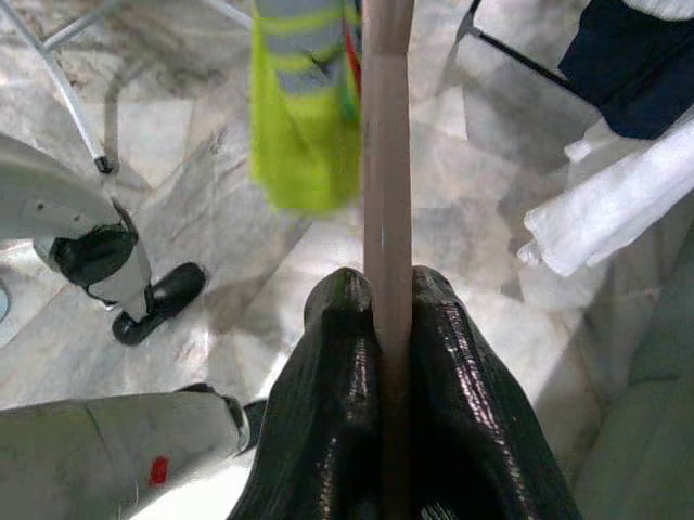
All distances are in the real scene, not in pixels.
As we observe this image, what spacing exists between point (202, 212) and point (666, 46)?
28.98 inches

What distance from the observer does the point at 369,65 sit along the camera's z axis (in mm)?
81

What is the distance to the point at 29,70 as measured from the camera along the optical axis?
947 millimetres

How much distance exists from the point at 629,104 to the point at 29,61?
113.1 cm

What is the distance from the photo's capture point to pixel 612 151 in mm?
582

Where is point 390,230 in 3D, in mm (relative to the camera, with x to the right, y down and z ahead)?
(8, -4, 74)

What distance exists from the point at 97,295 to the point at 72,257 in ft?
0.24

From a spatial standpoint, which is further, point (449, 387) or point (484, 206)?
point (484, 206)

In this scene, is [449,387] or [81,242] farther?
[81,242]

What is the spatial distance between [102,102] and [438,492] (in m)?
1.08

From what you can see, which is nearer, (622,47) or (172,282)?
(622,47)

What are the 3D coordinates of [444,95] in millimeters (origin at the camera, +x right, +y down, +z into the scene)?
(222, -358, 983)

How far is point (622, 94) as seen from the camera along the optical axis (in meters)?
0.45

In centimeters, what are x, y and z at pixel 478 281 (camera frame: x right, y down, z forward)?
(25.7, 4.9, 84.3)

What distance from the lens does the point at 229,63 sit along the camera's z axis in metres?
0.98

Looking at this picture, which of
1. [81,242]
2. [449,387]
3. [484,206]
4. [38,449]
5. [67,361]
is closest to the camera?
[449,387]

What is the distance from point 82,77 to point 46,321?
532 mm

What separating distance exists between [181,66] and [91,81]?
19.1cm

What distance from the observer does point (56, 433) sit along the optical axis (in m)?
0.27

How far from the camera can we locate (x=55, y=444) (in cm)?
26.0

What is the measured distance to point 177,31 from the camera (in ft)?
3.29

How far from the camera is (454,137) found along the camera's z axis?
37.32 inches

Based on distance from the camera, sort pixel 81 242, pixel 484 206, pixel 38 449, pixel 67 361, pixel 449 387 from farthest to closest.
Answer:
pixel 484 206
pixel 67 361
pixel 81 242
pixel 38 449
pixel 449 387
